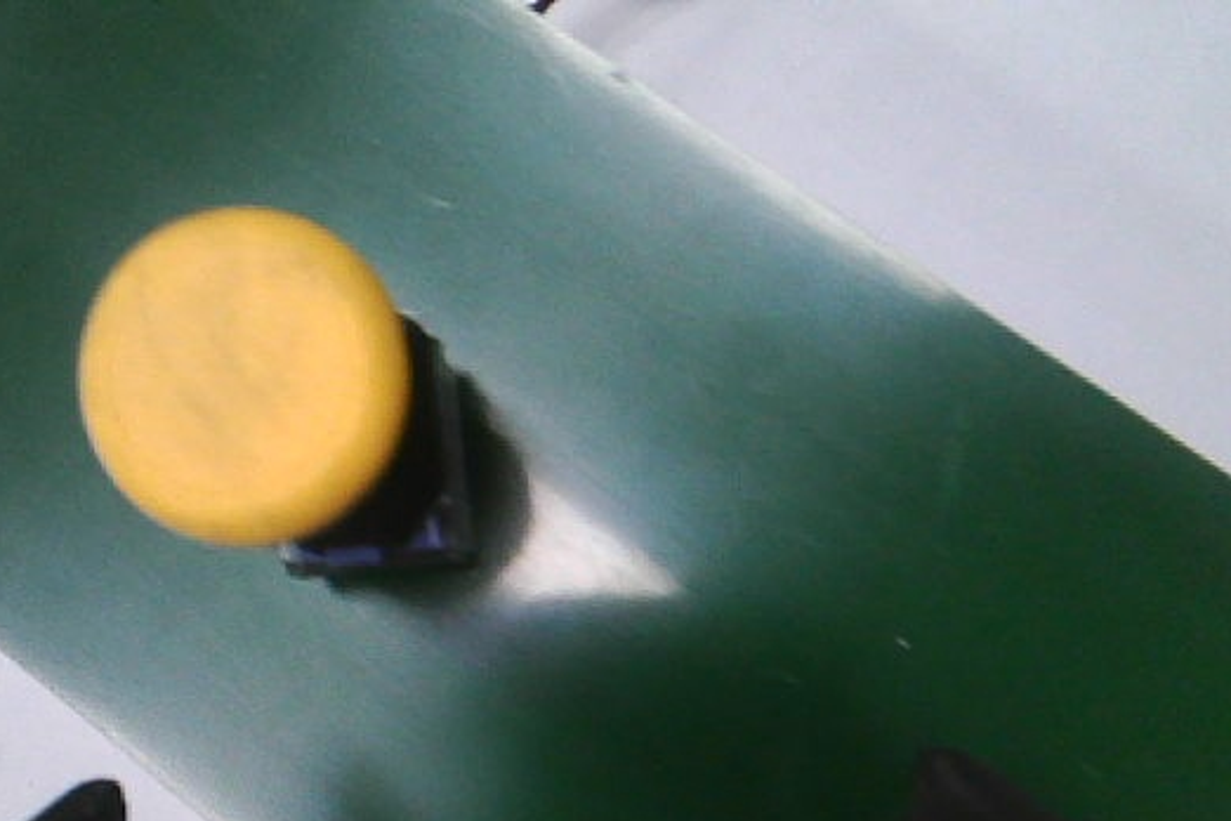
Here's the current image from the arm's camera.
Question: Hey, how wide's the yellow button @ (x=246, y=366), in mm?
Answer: Somewhere near 37 mm.

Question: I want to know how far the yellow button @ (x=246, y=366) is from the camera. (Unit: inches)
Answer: It's 5.1 in away.

